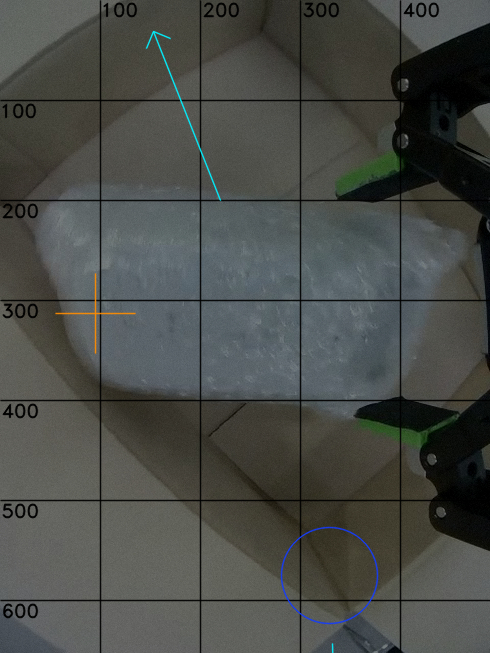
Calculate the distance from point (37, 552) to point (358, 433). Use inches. approx. 9 inches
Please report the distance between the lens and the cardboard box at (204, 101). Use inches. approx. 9 inches
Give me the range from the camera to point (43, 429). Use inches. approx. 5 inches
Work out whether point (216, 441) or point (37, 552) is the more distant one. point (216, 441)
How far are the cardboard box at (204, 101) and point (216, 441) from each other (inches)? approx. 10 inches
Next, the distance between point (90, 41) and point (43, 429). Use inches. approx. 8 inches
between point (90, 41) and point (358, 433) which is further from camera point (358, 433)
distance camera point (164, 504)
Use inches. approx. 6 inches
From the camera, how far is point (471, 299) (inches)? approx. 11 inches
